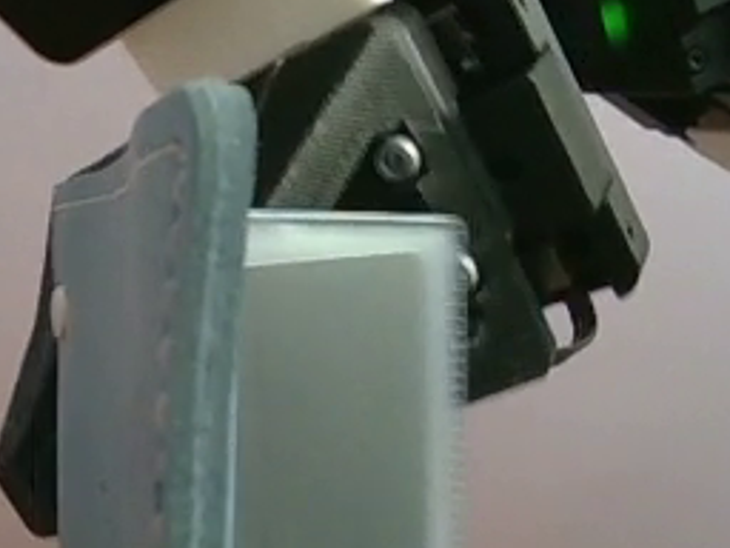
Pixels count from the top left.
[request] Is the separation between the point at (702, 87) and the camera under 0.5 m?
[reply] yes
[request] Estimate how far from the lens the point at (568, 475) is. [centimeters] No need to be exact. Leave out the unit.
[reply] 79
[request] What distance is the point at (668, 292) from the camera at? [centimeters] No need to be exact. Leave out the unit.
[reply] 77
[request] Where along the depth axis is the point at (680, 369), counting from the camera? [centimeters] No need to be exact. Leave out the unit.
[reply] 77
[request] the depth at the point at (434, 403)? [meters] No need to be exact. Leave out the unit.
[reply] 0.15
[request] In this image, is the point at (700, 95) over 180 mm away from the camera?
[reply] yes
